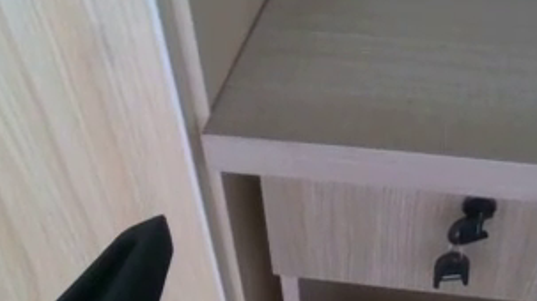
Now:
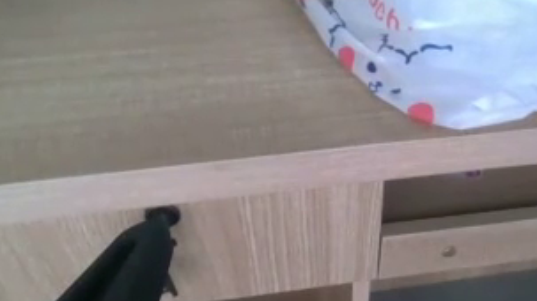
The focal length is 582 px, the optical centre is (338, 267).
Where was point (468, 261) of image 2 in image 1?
out of view
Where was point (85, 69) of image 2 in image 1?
[428, 56]
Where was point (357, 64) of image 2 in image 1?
out of view
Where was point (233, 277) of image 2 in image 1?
[510, 279]
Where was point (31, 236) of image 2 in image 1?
[354, 199]
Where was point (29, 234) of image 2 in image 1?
[353, 197]
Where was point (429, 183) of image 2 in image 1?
out of view
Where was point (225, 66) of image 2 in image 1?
out of view
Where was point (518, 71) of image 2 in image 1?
out of view
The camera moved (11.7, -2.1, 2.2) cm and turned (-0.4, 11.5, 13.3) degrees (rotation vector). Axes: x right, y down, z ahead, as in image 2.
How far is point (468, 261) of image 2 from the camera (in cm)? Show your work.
Same point in image 1: out of view, so can't triangulate
Depth by eye ≈ 47.1 cm
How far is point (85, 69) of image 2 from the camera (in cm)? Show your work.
Same point in image 1: (428, 56)
Lens distortion: small
Without the rotation = (428, 56) rotated by (0.4, -11.5, -13.3) degrees = (260, 50)
Disparity in x = 260 − 85 = 175 px
Pixels from centre = 260 − 338 = -78 px
Depth = (focal length × move right − pixels from centre × move ahead) / disparity = (582 × 11.7 − (-78) × 2.2) / 175 = (6809.4 − (-171.6)) / 175 = 6981 / 175 = 39.9 cm
